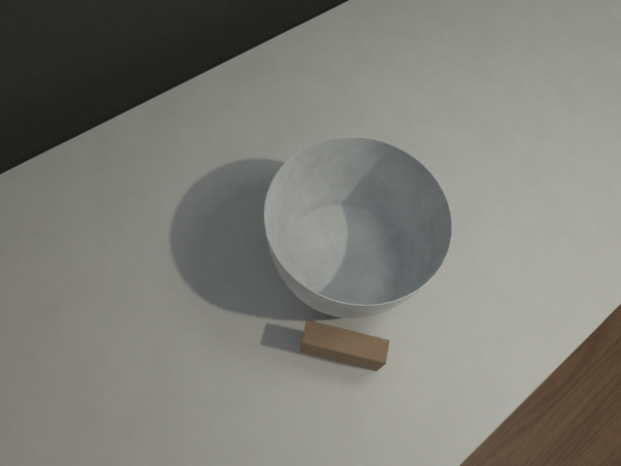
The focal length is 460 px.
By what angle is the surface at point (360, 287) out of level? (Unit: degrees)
0

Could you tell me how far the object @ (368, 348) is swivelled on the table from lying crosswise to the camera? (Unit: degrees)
13

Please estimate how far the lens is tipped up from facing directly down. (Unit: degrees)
26

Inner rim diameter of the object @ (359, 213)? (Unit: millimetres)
225

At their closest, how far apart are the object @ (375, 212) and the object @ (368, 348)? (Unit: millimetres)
13

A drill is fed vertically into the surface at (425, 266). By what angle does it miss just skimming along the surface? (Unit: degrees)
10

